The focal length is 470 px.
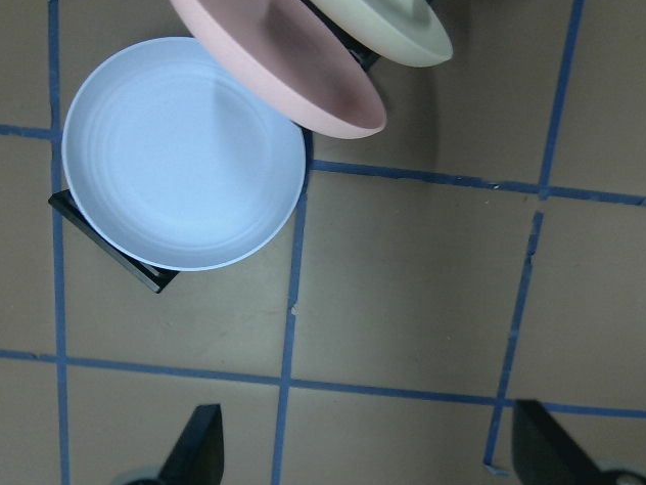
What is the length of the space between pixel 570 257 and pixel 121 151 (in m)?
0.457

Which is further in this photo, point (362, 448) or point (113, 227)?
point (362, 448)

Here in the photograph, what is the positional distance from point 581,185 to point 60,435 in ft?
2.051

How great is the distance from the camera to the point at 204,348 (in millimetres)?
513

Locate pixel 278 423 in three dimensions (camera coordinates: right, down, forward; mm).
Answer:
(-50, 204, 537)

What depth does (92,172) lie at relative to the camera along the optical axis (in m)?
0.414

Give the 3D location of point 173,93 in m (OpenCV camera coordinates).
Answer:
(-0.135, -0.134, 0.428)

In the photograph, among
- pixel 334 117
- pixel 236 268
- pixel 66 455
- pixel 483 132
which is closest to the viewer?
pixel 334 117

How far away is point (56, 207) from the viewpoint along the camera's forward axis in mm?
412

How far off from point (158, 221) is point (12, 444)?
0.337 meters

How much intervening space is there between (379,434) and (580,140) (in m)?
0.380

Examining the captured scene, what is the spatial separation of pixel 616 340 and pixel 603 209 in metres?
0.151

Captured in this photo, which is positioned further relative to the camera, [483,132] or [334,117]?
[483,132]

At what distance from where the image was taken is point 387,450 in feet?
1.795

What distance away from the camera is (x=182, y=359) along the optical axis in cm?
51.6

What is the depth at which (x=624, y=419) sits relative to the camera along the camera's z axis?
0.541 meters

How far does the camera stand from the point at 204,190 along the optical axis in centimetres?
44.2

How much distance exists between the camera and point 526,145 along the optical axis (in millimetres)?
464

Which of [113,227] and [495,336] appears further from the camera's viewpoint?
[495,336]

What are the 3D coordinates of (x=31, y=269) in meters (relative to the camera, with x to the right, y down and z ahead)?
(-0.299, 0.028, 0.487)

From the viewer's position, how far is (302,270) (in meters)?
0.494

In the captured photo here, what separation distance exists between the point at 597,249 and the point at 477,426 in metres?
0.237

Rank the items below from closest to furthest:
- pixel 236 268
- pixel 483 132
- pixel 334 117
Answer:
pixel 334 117
pixel 483 132
pixel 236 268
